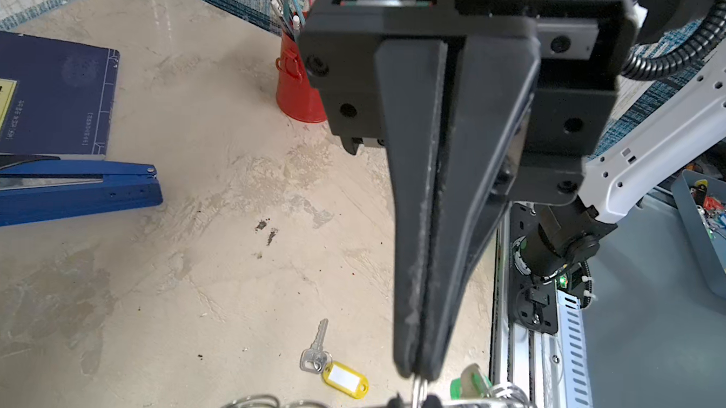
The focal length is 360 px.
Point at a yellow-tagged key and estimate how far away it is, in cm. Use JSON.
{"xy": [341, 377], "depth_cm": 36.7}
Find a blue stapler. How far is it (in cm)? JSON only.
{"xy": [24, 188], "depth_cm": 33.9}
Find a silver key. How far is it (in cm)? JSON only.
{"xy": [316, 359], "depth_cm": 36.9}
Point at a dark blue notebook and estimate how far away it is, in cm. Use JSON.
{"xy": [28, 100], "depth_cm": 41.0}
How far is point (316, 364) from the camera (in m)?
0.37
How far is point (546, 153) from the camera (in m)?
0.14
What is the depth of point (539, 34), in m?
0.11
